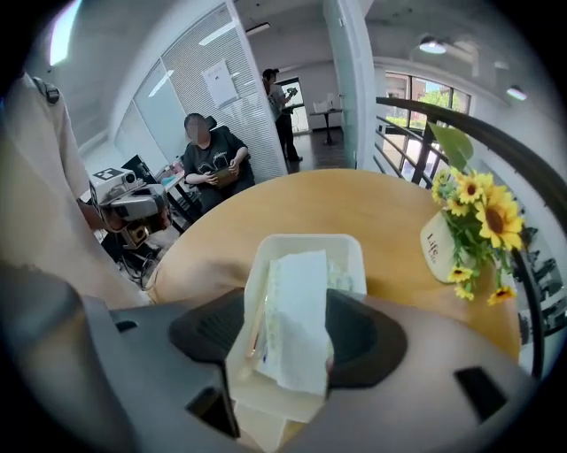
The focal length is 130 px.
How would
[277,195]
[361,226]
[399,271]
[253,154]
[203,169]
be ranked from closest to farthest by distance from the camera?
1. [399,271]
2. [361,226]
3. [277,195]
4. [203,169]
5. [253,154]

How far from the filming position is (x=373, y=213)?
0.265m

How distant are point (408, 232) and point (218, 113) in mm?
1957

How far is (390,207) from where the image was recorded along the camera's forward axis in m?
0.263

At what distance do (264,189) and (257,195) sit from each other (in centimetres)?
3.4

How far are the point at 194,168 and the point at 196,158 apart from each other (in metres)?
0.096

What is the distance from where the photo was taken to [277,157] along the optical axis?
1585mm

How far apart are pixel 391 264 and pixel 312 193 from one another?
26.0 centimetres

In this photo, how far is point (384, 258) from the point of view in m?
0.198

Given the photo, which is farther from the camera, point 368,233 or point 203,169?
point 203,169

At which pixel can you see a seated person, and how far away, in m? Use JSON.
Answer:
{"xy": [210, 159], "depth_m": 1.059}

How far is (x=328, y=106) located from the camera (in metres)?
2.181

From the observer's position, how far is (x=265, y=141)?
4.724 ft

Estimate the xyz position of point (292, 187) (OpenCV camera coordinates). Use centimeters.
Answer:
(2.4, -12.2, 40.9)

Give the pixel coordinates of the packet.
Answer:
[297,318]

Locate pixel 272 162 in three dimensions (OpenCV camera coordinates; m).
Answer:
(-0.168, -0.835, 1.652)

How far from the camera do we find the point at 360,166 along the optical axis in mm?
1272

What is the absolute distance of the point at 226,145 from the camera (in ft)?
3.504
